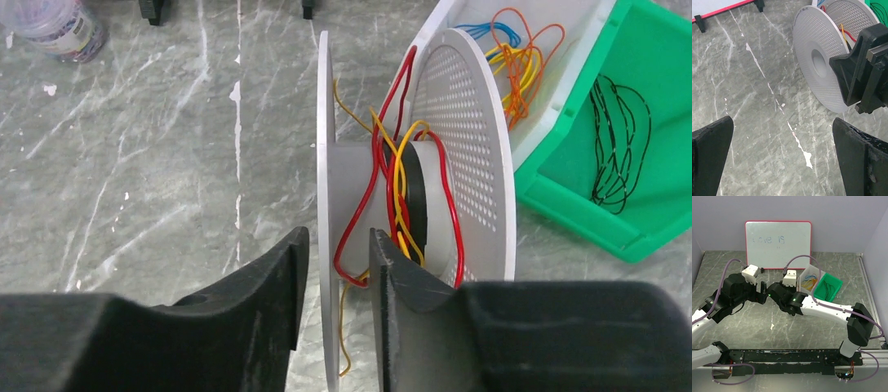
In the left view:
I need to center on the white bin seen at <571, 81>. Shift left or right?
I'm going with right.
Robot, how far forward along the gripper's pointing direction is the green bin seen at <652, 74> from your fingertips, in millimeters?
208 mm ahead.
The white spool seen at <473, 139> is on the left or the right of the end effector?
Looks like right.
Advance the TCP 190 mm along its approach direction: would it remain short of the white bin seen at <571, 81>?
nope
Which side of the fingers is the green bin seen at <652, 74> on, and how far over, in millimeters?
Maybe 278 mm to the right.
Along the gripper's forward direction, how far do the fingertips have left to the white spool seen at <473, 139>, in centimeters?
Looks like 3.0 cm.
